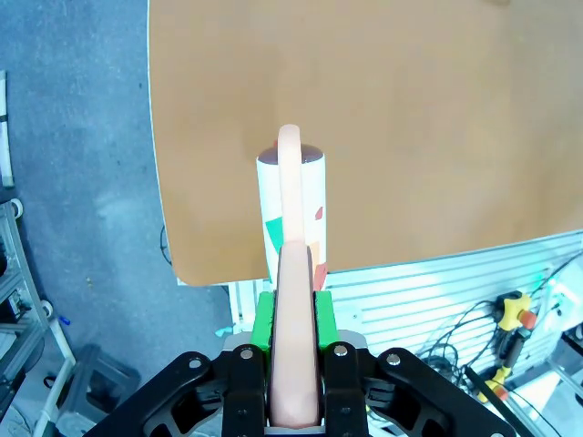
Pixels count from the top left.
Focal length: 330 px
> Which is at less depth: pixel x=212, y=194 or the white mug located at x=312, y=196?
the white mug located at x=312, y=196
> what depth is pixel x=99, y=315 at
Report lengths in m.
1.289 meters
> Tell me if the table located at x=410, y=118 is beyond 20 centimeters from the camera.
yes
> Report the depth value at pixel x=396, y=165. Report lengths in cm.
43.5 centimeters
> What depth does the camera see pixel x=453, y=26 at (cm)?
38.5 centimeters
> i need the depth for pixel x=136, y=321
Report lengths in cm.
132.8 centimeters
